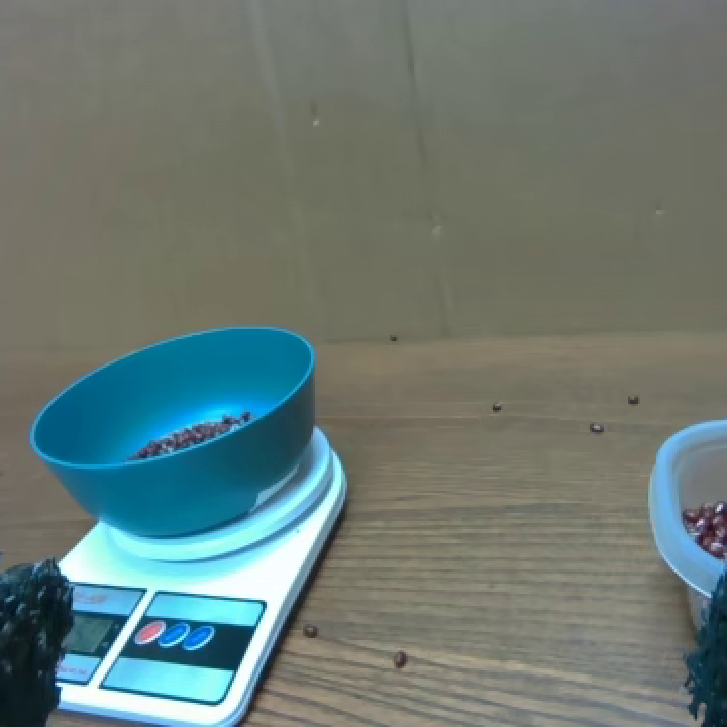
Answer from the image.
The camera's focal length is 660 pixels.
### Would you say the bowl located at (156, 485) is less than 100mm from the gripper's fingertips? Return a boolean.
false

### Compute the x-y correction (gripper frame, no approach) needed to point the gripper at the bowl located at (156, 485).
119mm left, 122mm down

